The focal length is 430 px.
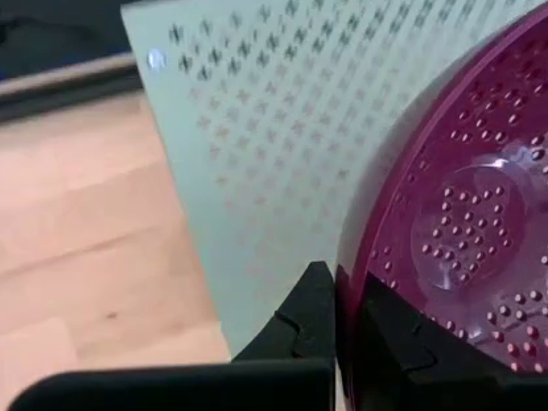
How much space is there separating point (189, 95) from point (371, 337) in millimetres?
181

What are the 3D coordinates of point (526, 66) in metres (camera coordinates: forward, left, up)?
(0.124, -0.076, 0.042)

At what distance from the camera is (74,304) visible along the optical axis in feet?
1.157

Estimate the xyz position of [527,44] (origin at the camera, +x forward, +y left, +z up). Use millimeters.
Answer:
(114, -71, 45)

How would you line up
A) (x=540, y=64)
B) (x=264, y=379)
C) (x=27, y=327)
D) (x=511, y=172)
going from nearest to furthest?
(x=264, y=379) < (x=540, y=64) < (x=511, y=172) < (x=27, y=327)

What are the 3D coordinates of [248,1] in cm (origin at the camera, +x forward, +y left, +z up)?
(22.6, 1.3, 10.8)

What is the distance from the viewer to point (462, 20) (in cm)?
24.5

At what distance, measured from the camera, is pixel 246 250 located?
0.740 feet

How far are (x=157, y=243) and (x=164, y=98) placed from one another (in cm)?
17.1

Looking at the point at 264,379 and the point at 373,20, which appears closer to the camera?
the point at 264,379

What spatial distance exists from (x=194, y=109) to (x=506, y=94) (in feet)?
0.486

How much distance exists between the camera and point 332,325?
72 mm

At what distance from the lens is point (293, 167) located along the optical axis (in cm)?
22.9

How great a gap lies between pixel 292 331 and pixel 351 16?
211mm

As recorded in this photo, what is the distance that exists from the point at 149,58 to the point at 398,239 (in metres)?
0.157

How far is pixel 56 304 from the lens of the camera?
351 mm

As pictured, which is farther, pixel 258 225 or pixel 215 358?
pixel 215 358

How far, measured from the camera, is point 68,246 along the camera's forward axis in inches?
13.93

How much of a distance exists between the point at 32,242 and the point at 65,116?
0.104m

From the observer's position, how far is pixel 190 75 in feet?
0.734

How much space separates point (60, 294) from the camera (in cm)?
35.1

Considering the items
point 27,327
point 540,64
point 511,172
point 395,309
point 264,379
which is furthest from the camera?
point 27,327

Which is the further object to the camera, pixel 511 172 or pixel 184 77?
pixel 184 77
